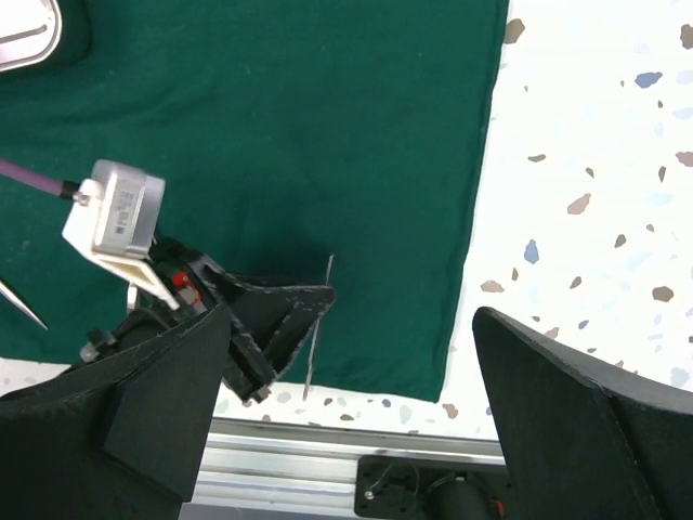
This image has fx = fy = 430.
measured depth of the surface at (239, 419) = 16.5 inches
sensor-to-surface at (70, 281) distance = 14.8 inches
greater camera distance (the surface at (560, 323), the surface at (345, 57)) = the surface at (560, 323)
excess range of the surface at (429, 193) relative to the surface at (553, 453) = 10.0 inches
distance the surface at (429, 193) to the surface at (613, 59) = 6.6 inches
